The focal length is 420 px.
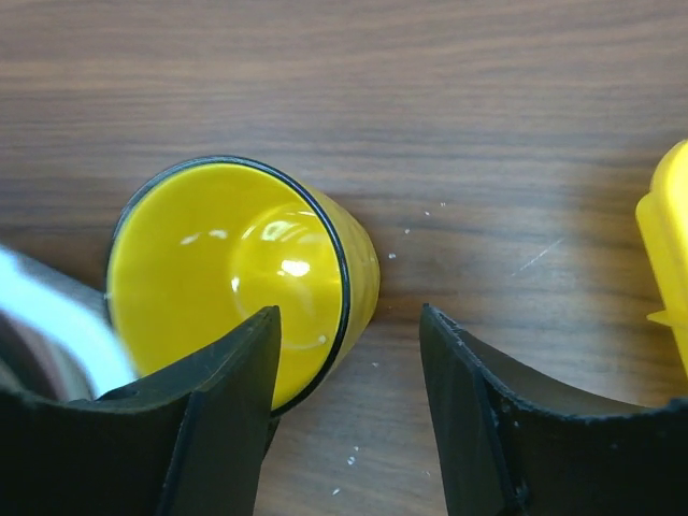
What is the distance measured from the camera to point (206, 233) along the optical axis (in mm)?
174

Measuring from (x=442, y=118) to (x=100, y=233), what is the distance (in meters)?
0.20

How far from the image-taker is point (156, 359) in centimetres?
13.9

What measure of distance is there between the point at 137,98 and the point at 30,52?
0.266 feet

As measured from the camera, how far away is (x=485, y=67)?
0.650 feet

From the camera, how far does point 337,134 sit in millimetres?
214

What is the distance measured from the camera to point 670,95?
0.18m

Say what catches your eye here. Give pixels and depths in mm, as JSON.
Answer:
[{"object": "yellow tray", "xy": [669, 242], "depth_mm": 135}, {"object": "wooden tabletop", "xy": [484, 106], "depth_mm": 199}, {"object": "yellow mug", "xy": [231, 269], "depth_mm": 199}]

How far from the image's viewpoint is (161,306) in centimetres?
15.4

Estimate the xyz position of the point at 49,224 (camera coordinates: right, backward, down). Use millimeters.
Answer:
(-183, -253, -25)

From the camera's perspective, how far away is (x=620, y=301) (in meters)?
0.19

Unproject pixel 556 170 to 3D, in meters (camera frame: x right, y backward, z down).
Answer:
(0.093, -0.193, -0.043)

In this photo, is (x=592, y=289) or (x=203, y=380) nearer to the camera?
(x=203, y=380)

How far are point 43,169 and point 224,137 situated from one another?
0.12 m

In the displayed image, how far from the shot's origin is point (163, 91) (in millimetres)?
234

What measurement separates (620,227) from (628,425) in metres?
0.17

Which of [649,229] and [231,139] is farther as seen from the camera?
[231,139]
